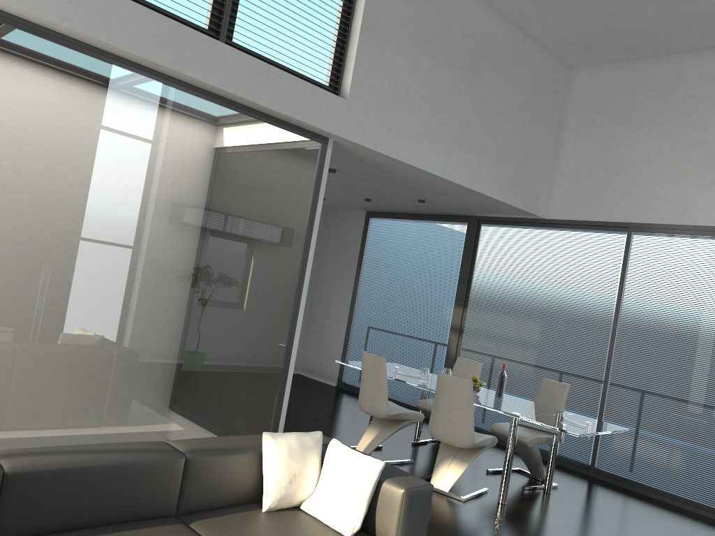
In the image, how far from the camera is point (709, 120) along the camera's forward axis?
6.16m

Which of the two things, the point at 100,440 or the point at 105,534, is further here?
the point at 100,440

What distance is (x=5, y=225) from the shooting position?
3492mm

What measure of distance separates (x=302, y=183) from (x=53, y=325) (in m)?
2.11

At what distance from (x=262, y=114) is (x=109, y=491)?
292 centimetres

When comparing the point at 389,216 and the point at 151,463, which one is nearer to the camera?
the point at 151,463

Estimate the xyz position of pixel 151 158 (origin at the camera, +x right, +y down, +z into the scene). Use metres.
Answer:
(-1.34, -0.71, 4.04)

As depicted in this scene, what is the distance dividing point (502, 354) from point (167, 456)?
5331 mm

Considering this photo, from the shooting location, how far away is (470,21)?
5.95 m

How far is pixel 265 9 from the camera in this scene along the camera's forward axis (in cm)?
455

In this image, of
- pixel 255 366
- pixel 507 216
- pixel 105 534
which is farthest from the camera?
pixel 507 216

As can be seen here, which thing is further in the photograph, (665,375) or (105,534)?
(665,375)

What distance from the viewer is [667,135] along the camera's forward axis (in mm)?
6418

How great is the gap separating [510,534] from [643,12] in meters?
4.74

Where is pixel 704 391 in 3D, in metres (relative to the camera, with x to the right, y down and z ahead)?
(3.28, 1.16, 5.85)

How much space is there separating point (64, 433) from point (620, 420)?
5.20 meters

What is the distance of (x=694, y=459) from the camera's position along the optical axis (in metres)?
5.83

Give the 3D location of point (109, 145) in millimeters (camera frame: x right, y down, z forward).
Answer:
(-1543, -762, 3848)

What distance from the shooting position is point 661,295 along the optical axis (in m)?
6.24

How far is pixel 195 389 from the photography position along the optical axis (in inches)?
175

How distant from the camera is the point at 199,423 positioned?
4486mm

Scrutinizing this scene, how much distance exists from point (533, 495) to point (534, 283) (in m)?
2.65

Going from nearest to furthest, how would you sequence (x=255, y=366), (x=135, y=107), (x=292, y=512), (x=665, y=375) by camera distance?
(x=292, y=512) < (x=135, y=107) < (x=255, y=366) < (x=665, y=375)
